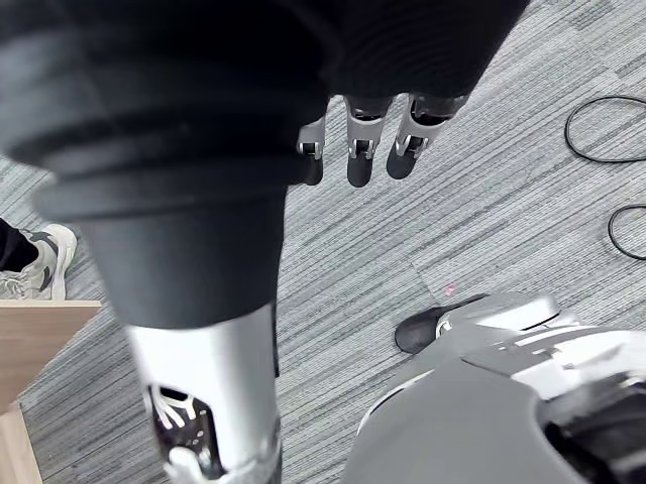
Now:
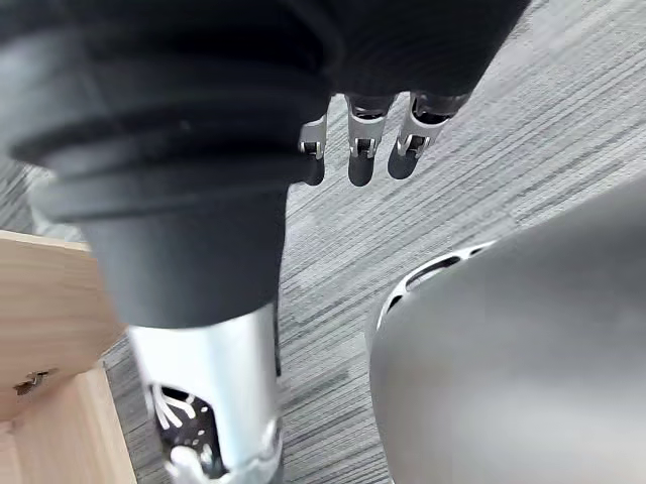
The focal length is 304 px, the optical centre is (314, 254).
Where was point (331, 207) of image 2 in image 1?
hidden
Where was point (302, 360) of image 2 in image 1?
hidden
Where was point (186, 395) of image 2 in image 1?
on the gripper
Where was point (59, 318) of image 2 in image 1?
out of view
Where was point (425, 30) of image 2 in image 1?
on the gripper
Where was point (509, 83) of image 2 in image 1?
hidden
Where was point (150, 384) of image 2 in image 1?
on the gripper
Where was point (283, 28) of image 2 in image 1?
on the gripper
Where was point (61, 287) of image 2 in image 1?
out of view
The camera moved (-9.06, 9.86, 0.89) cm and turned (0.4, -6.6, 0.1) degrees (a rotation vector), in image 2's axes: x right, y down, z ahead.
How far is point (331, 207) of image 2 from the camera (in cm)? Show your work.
Same point in image 1: hidden, so can't triangulate
Depth ≈ 69.3 cm
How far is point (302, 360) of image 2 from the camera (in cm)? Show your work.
Same point in image 1: hidden, so can't triangulate
Depth ≈ 66.9 cm
